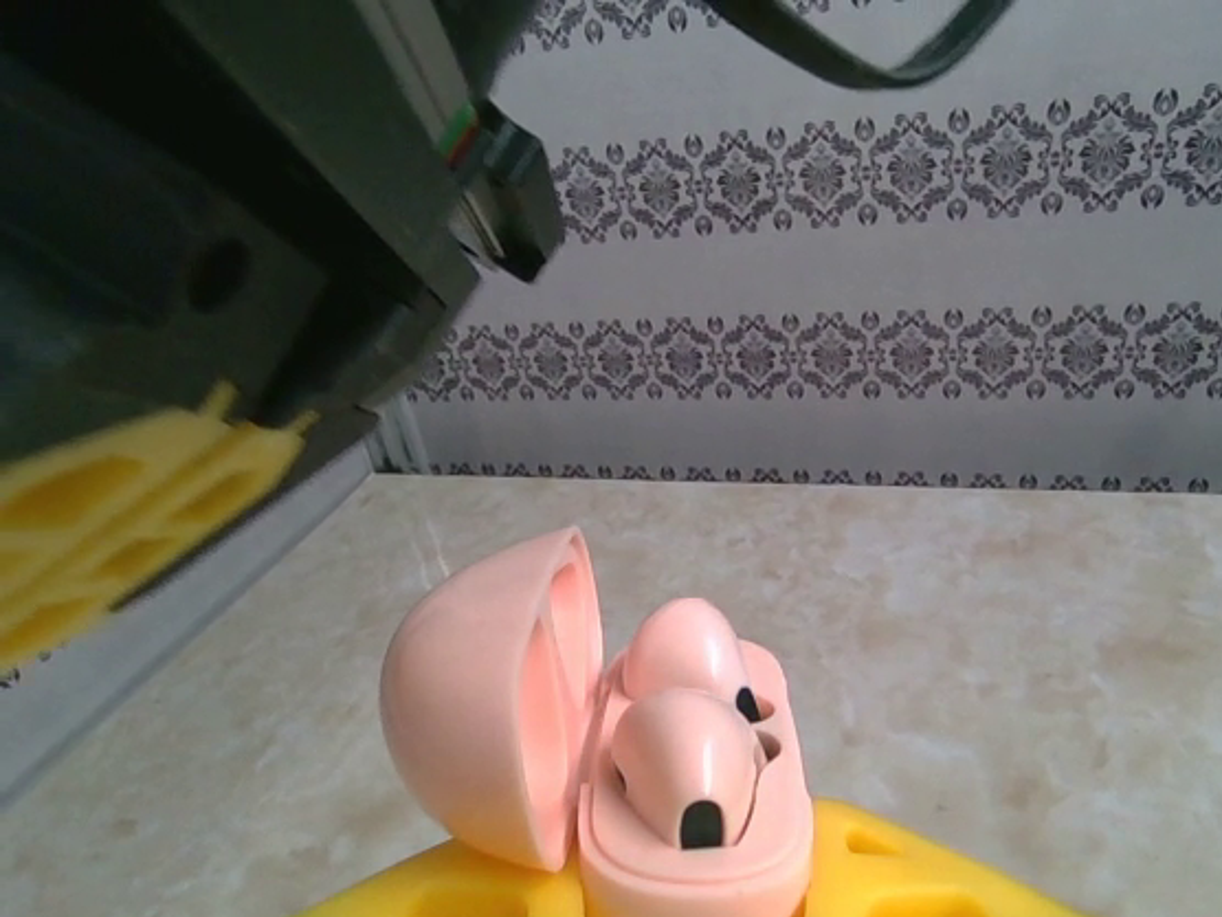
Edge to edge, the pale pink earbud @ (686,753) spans 0.013 m.
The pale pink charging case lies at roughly 0.066 m from the camera.
